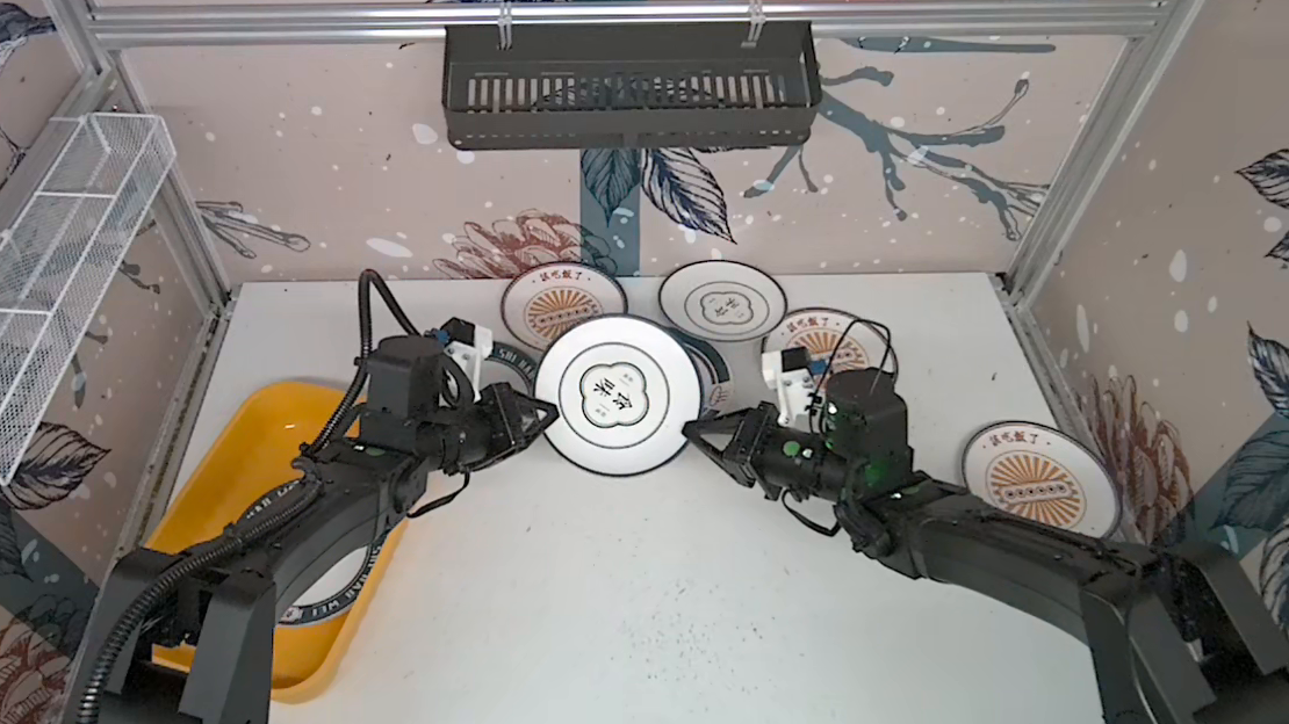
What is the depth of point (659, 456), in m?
0.86
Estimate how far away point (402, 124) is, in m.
1.08
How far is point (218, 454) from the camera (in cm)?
97.2
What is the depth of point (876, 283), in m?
1.24
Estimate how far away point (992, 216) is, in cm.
118.7
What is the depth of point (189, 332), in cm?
122.6
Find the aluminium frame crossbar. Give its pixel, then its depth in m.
(495, 17), 0.911 m
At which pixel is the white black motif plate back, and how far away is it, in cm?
(711, 299), 119.9 cm
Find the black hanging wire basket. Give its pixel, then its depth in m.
(505, 85), 0.952 m
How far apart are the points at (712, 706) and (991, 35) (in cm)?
82.2
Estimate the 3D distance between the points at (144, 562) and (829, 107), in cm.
91.9
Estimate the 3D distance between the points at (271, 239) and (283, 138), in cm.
17.8
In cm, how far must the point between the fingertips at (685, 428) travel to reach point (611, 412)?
7.9
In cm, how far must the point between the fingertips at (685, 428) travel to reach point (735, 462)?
9.7
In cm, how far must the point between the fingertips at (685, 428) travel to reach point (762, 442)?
10.6
